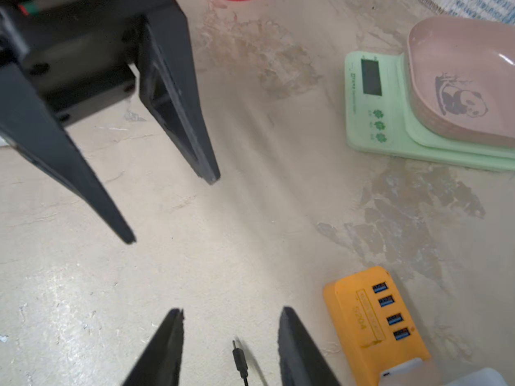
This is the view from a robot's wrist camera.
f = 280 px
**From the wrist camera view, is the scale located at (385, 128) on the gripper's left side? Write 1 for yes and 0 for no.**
0

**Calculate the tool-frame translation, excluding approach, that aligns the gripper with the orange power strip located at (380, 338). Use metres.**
0.110 m to the right, then 0.110 m down

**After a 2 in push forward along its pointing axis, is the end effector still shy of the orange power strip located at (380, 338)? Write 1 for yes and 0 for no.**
1

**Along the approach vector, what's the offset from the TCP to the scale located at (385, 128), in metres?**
0.226 m

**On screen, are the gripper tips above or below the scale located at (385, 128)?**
below

